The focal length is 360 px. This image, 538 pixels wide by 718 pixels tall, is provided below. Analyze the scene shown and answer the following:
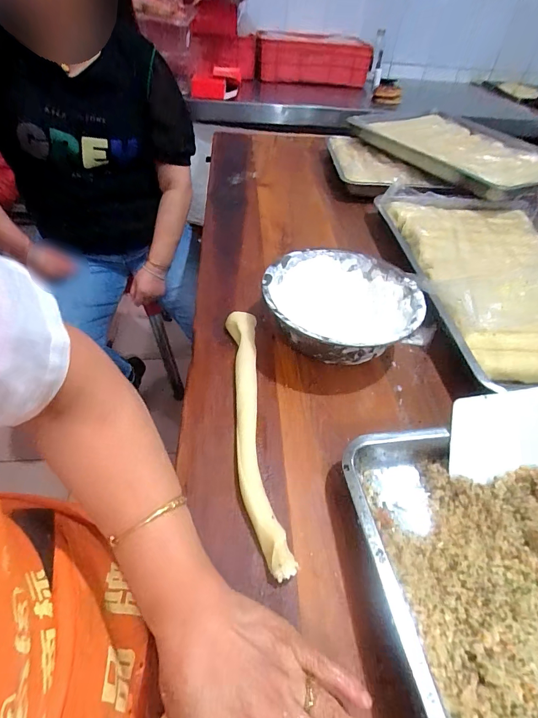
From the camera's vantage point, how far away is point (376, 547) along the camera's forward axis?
0.312m

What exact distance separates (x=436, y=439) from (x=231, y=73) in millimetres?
1659

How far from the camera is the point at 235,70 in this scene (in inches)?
56.65

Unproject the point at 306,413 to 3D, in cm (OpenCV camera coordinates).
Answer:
(4.8, 7.0, 47.1)

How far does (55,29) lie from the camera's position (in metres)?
0.854

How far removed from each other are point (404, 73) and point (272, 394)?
2012 millimetres

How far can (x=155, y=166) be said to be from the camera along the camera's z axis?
781 millimetres

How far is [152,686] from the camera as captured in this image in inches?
11.82

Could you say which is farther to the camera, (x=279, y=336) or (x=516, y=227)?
(x=516, y=227)

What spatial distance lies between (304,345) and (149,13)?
57.77 inches

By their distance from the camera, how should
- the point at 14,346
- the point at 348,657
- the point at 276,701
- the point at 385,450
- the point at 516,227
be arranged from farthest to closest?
the point at 516,227, the point at 385,450, the point at 348,657, the point at 276,701, the point at 14,346

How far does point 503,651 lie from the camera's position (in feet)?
0.938

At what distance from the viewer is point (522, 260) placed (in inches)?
26.51

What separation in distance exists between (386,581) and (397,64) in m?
2.202

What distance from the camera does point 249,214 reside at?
847 mm

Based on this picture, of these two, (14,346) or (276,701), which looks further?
(276,701)

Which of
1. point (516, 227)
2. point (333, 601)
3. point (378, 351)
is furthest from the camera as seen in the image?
point (516, 227)

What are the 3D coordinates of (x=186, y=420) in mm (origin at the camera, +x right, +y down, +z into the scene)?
(-101, 75, 444)

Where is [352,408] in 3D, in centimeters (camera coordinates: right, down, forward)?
(10.9, 6.4, 47.6)

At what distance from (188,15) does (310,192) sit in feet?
2.724

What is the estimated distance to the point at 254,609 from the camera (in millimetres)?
282

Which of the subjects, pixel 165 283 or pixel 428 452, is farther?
pixel 165 283

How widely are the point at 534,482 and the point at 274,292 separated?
15.07 inches
